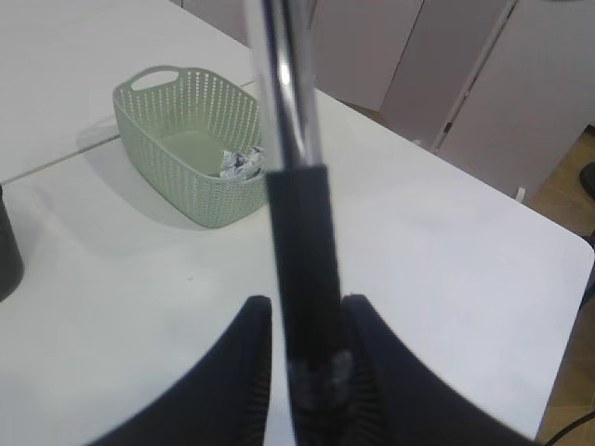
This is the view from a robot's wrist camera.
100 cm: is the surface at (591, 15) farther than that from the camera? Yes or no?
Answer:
yes
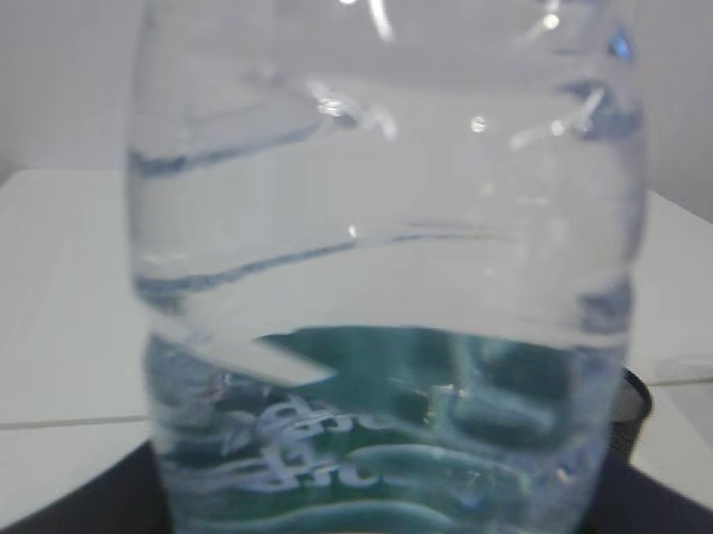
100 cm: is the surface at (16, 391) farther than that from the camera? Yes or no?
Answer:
no
